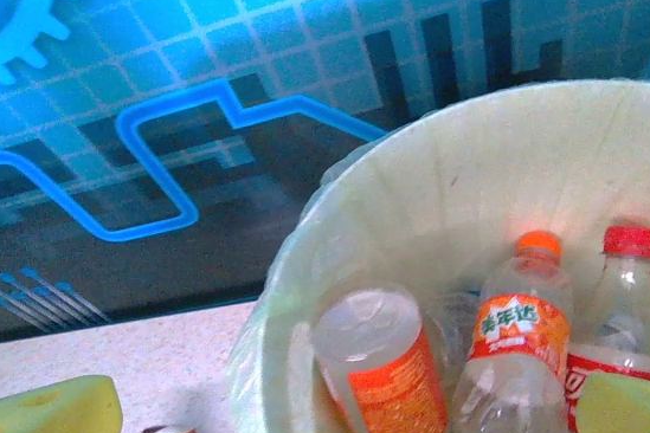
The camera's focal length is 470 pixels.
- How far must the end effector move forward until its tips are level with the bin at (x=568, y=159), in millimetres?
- approx. 196 millimetres
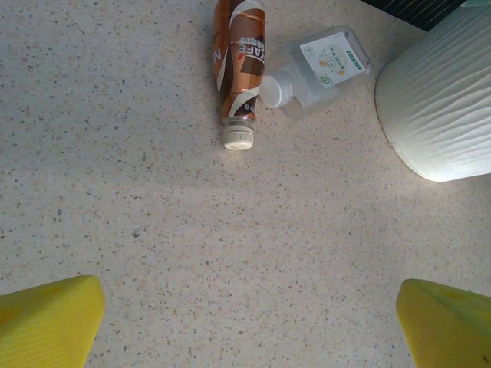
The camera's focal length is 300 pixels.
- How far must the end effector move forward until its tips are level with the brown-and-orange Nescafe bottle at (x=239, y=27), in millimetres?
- approx. 280 millimetres
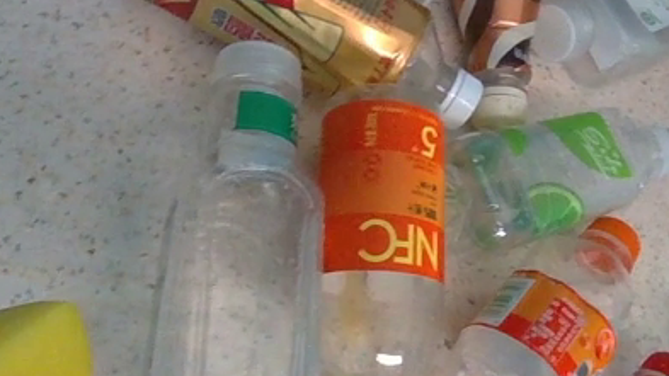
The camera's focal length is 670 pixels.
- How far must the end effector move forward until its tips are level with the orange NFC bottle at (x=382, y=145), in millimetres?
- approx. 175 millimetres
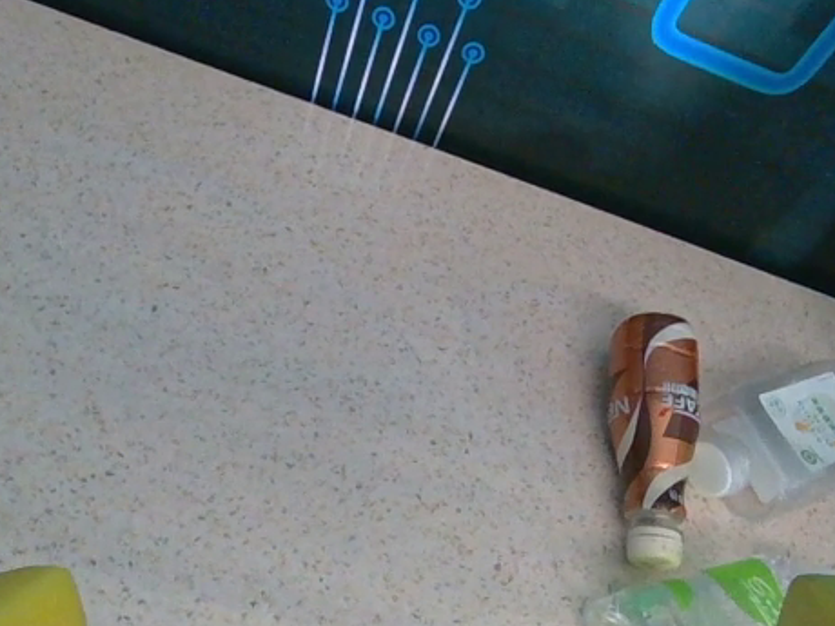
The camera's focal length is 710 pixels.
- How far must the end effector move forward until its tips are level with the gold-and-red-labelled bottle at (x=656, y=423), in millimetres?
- approx. 306 millimetres
